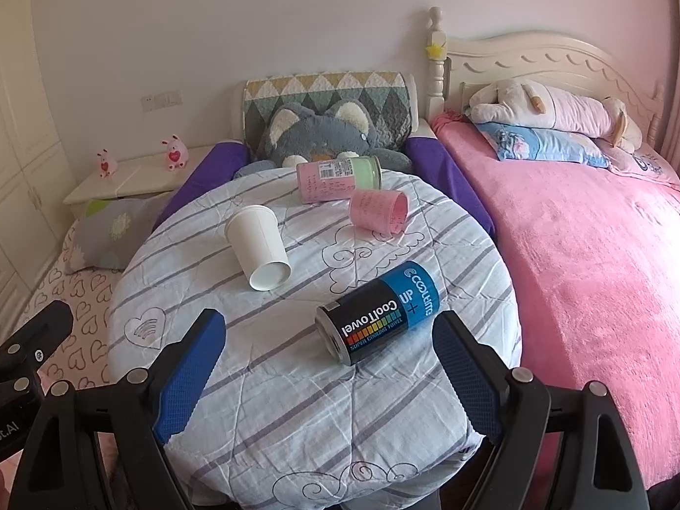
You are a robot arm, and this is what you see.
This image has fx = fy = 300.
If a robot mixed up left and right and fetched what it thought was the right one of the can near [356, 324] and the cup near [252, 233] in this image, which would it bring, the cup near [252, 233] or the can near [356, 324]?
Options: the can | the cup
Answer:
the cup
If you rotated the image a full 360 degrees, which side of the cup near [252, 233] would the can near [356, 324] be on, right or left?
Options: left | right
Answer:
right
